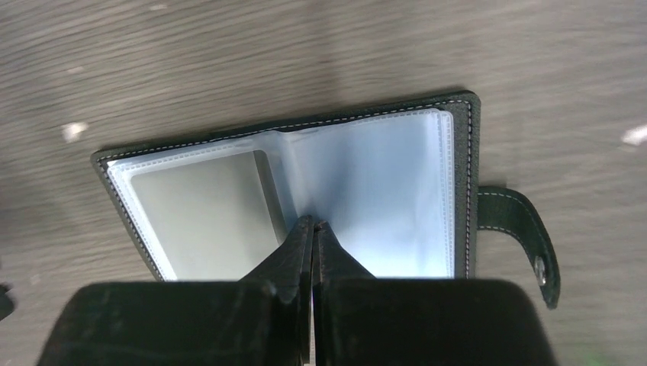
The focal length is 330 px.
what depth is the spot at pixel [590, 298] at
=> 6.2 inches
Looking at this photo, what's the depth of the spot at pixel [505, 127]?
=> 4.8 inches
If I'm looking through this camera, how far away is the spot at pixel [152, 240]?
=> 6.2 inches
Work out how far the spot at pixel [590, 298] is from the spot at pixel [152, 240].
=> 8.4 inches
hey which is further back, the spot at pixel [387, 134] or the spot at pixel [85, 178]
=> The spot at pixel [85, 178]
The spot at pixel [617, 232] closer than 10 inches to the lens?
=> Yes
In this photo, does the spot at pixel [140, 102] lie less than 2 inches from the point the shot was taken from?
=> No
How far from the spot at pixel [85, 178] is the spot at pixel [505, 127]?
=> 7.1 inches
